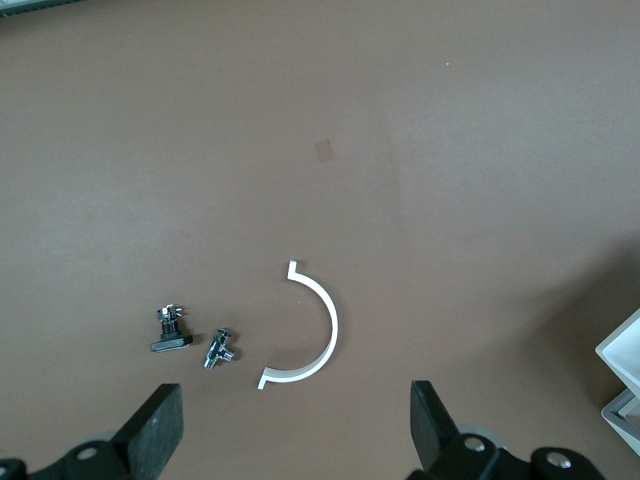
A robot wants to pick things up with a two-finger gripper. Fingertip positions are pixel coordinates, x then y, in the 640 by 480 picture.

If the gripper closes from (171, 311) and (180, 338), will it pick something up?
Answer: No

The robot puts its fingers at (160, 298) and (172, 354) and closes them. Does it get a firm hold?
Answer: Yes

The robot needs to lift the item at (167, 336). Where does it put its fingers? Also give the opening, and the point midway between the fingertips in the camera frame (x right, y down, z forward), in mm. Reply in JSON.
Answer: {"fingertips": [[147, 336], [200, 333]], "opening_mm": 80, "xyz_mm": [-224, 136, 580]}

